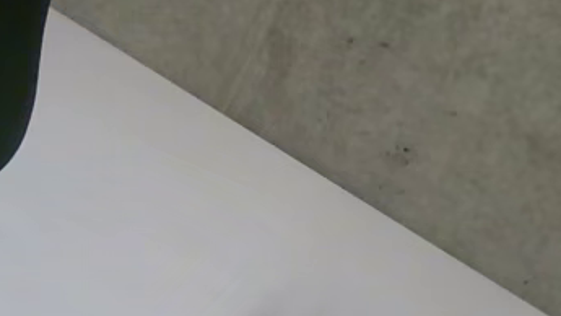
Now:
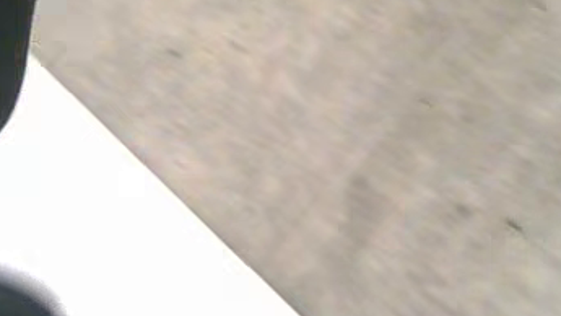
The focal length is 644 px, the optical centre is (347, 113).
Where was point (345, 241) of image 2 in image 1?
[273, 76]
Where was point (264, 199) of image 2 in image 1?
[209, 55]
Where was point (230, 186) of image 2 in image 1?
[182, 50]
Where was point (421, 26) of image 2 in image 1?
out of view
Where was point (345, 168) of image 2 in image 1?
[262, 24]
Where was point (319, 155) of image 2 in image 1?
[242, 17]
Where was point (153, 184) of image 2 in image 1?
[125, 59]
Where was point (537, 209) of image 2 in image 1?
[398, 31]
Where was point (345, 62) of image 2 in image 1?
out of view
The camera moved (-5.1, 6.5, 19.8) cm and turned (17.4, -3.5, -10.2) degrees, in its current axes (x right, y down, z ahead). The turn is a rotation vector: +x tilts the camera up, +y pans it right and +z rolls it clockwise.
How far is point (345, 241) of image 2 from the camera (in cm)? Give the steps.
Match in image 1: (273, 76)
Lens distortion: small
With the camera's turn undone = (273, 76) rotated by (-17.4, 3.5, 10.2) degrees = (301, 264)
Disparity in x = 301 - 345 = -44 px
Pixels from centre = 301 - 347 = -46 px
Depth = (focal length * move right - pixels from centre * move ahead) / disparity = (644 * (-5.1) - (-46) * 19.8) / (-44) = (-3284.4 - (-910.8)) / (-44) = -2373.6 / (-44) = 53.9 cm
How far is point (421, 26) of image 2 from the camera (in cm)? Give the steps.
Match in image 1: out of view, so can't triangulate
Depth by eye ≈ 53.8 cm
